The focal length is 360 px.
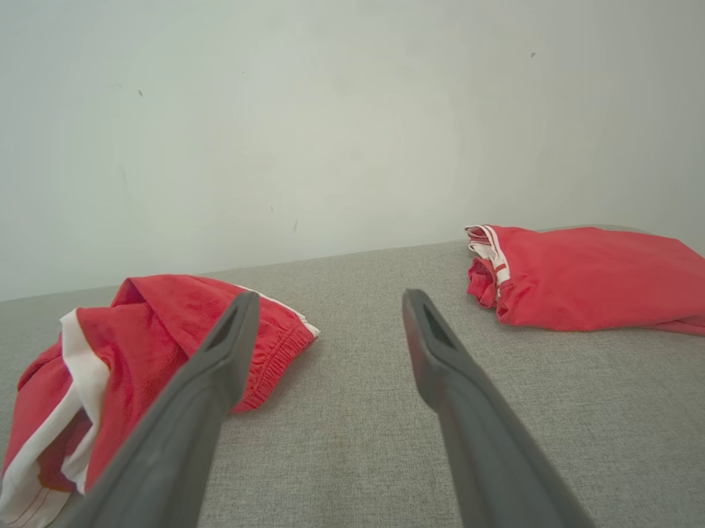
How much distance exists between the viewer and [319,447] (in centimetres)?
21.6

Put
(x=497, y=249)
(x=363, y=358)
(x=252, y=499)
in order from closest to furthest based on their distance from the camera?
(x=252, y=499)
(x=363, y=358)
(x=497, y=249)

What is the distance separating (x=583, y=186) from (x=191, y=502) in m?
0.699

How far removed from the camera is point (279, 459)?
0.695ft

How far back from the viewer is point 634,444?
19.3 centimetres

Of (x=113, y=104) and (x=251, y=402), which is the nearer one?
(x=251, y=402)

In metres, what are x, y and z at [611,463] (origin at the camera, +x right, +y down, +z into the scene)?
(0.142, 0.109, 0.186)

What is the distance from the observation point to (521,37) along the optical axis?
0.528 metres

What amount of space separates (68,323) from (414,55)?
1.783 ft

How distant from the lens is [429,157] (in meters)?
0.591

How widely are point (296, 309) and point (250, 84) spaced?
1.260 feet

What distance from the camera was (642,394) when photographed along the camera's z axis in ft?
0.726

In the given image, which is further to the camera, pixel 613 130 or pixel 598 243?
pixel 613 130

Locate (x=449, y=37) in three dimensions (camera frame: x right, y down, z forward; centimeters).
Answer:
(13.7, -32.0, 53.0)

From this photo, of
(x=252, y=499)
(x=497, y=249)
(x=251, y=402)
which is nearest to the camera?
(x=252, y=499)

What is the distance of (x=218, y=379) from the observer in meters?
0.080

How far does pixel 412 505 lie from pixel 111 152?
26.61 inches

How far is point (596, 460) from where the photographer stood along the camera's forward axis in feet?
0.620

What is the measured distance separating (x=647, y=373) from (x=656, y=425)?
1.75 inches

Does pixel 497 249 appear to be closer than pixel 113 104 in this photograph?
Yes

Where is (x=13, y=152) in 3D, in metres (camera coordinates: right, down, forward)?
(-0.582, -0.193, 0.597)

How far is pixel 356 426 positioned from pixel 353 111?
1.577ft

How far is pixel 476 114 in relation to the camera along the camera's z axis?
565 mm
